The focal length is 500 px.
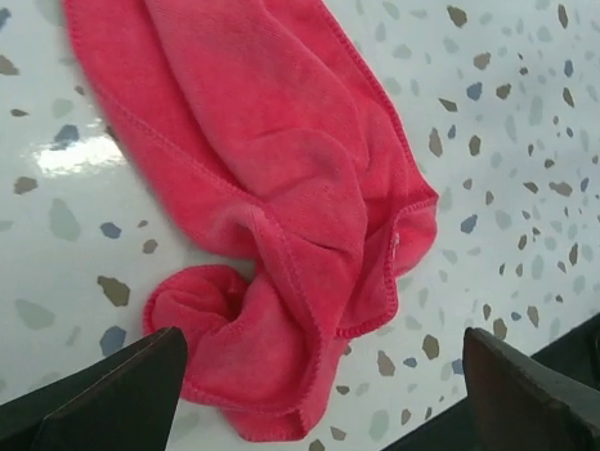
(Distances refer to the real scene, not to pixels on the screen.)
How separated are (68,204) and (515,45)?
1.153 feet

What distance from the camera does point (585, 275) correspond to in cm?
43.0

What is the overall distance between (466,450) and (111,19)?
36.1 centimetres

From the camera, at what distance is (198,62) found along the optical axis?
0.272 m

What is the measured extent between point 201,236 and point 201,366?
70 mm

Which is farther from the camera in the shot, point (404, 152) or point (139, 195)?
point (404, 152)

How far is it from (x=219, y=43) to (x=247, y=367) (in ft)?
0.547

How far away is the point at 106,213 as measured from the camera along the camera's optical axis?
266mm

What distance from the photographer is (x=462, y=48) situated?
377 mm

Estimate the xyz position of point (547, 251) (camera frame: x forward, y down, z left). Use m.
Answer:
(0.409, 0.022, -0.212)

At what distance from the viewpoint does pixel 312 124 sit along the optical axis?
305 mm

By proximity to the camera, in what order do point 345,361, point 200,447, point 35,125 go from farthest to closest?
point 345,361
point 200,447
point 35,125

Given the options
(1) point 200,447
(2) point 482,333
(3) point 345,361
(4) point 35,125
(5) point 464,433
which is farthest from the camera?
(5) point 464,433

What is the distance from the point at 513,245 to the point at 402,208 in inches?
5.48

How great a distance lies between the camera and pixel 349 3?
33.5 cm

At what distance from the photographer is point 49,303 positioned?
0.253 metres

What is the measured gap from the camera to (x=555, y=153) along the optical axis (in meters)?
0.419

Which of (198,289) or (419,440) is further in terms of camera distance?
(419,440)

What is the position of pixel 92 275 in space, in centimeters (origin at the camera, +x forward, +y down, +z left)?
(26.2, 2.5, 10.4)

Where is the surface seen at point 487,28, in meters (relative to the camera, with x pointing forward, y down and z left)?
(0.389, -0.154, -0.147)

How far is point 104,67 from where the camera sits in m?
0.265

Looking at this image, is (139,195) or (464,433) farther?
(464,433)

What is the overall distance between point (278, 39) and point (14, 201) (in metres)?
0.154
